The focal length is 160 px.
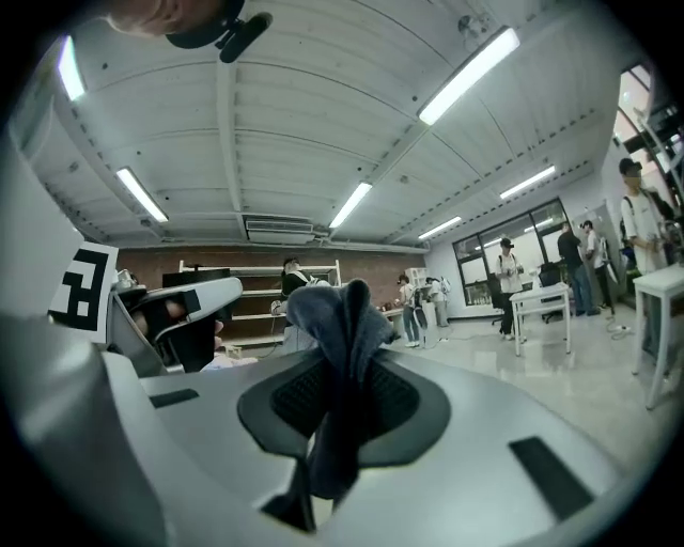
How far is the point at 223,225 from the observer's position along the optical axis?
286.8cm

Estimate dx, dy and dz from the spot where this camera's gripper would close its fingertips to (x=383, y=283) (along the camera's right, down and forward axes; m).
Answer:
(1.130, 0.447, 4.615)

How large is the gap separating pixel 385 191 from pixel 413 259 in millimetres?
3475

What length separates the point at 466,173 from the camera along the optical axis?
7.345 feet

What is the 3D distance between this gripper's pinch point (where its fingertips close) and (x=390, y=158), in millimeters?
2369

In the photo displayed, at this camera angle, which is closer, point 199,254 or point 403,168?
point 403,168

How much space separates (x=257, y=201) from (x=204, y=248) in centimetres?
172.9

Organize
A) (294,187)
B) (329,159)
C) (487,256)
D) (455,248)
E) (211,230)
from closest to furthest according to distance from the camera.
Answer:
(329,159) < (294,187) < (211,230) < (487,256) < (455,248)

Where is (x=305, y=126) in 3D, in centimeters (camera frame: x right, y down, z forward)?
(-44.1, -153.6, 141.1)

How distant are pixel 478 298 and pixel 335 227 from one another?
191.21 inches

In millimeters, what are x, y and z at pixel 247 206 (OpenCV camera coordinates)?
(-1776, -1091, 2570)

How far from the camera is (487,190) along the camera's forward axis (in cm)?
267.9

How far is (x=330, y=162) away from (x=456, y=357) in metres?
3.47

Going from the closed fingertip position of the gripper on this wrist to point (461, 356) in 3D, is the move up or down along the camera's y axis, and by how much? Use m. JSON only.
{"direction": "down", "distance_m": 1.371}

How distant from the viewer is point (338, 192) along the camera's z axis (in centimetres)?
263.7

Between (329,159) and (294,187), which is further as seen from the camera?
(294,187)

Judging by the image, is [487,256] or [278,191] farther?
[487,256]

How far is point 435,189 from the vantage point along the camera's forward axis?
2.72m

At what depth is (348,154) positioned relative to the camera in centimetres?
187.4

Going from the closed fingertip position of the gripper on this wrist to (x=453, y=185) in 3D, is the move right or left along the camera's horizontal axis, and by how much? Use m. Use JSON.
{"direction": "right", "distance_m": 2.090}

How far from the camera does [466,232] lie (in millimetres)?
4451

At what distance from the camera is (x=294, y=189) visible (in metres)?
2.39

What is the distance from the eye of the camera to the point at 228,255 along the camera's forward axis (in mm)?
3062

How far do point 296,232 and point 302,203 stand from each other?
2.014ft

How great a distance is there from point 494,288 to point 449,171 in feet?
10.38

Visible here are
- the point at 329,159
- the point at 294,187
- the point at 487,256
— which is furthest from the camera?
the point at 487,256

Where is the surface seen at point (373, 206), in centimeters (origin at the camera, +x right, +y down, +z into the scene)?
(57.8, -123.9, 318.7)
